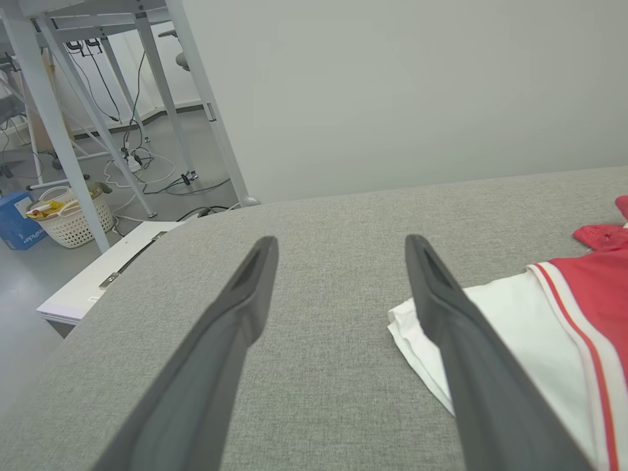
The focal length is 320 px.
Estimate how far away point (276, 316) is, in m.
0.260
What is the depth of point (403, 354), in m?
0.213
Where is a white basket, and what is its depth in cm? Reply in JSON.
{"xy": [71, 218], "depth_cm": 112.7}
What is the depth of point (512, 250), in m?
0.272
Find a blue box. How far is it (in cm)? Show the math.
Position in the image: (12, 218)
Opposite edges: (2, 196), (30, 247)
Size in the image = √((30 − 2)² + (247 − 196)²) = 58 px
Actual size ≈ 21.9 cm
Distance = focal length × actual size ÷ size in the image = 320 × 21.9 ÷ 58 = 120.8 cm
